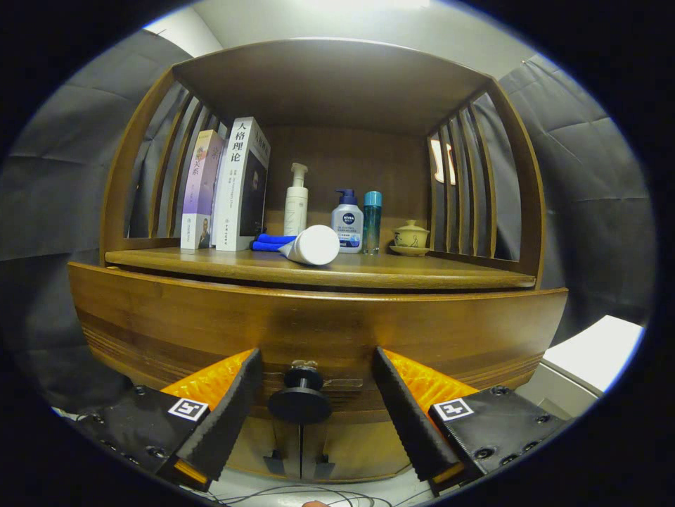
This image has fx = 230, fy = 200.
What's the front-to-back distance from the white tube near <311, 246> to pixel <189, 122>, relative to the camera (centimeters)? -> 10.3
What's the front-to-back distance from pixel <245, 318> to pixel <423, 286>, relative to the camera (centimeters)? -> 5.0
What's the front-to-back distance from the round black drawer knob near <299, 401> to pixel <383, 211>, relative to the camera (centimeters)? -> 45.0
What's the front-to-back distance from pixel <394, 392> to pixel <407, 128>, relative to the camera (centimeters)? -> 40.6
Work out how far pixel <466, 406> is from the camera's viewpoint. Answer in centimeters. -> 5.9
